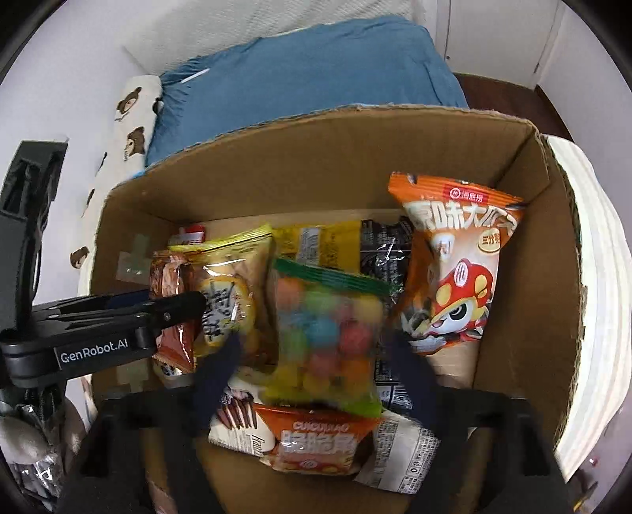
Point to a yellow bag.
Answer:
(233, 297)

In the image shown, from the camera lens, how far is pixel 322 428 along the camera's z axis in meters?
0.126

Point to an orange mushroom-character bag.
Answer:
[454,277]

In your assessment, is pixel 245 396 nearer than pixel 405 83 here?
Yes

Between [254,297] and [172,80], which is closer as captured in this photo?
[254,297]

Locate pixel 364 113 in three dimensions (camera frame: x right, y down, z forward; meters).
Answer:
(0.018, -0.055, 0.072)

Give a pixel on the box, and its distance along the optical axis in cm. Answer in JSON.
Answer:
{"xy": [316, 158], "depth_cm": 10.3}

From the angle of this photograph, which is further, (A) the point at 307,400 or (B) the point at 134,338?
(A) the point at 307,400

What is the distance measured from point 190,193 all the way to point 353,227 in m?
0.113

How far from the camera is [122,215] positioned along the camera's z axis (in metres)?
0.174

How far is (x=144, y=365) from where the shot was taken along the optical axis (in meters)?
0.201

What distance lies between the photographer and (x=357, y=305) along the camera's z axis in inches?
4.91

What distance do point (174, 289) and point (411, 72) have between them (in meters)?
0.820

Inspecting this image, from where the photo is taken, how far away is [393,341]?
9.9 cm

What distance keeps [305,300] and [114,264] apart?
0.630ft

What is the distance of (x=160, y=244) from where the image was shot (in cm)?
22.4

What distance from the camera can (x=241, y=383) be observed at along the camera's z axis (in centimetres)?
15.1

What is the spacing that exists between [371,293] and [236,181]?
9.7 cm

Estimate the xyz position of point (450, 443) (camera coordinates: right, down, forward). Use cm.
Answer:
(3.8, 4.9, 4.7)

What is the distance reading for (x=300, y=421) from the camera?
0.421 ft
